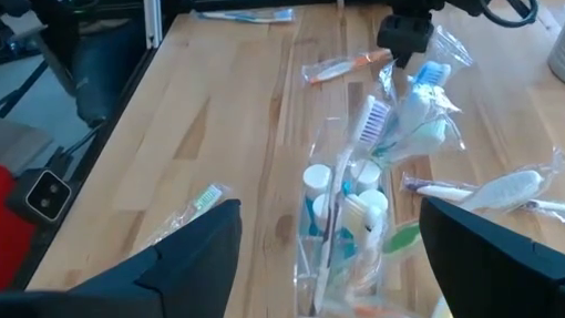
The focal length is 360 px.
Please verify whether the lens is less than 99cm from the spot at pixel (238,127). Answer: Yes.
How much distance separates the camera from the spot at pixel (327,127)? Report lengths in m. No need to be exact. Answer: 0.44m.
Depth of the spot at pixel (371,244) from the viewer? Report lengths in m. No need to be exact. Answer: 0.18m.
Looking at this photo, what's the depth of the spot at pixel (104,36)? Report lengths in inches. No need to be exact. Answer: 43in.
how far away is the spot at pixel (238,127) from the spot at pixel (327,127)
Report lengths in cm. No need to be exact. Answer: 11cm.
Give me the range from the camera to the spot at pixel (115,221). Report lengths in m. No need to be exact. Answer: 0.40m.
